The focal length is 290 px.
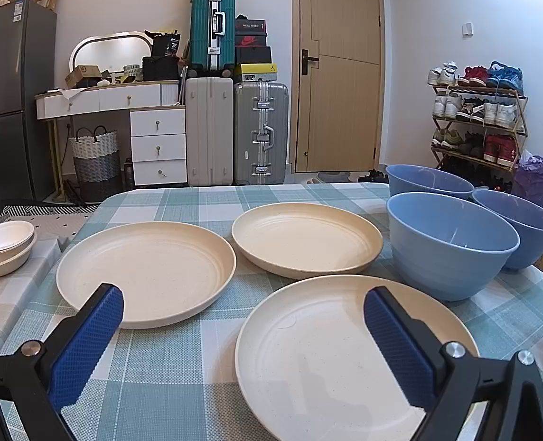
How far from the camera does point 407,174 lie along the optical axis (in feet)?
1.721

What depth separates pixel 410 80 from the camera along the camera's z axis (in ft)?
7.035

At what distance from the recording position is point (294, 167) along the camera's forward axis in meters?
2.505

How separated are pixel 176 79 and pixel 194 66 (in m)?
0.145

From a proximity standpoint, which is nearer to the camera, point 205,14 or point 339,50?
point 205,14

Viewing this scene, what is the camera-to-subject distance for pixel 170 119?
63.76 inches

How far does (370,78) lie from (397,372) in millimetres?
2803

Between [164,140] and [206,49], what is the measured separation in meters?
0.631

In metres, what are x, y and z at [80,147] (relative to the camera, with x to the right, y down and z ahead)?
(-1.175, -0.443, 1.485)

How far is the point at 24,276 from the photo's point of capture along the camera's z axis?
370 millimetres

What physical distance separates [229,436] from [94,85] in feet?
6.390

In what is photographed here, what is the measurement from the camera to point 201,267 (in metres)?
0.323

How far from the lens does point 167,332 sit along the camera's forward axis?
230 millimetres

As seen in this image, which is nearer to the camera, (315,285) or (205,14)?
(315,285)

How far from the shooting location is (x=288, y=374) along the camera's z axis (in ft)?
0.632

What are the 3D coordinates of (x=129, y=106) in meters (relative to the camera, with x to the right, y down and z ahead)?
(-0.845, -0.682, 1.506)

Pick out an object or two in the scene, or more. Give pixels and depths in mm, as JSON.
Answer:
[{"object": "counter", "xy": [174, 402], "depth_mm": 165}]

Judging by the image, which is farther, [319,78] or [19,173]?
[319,78]
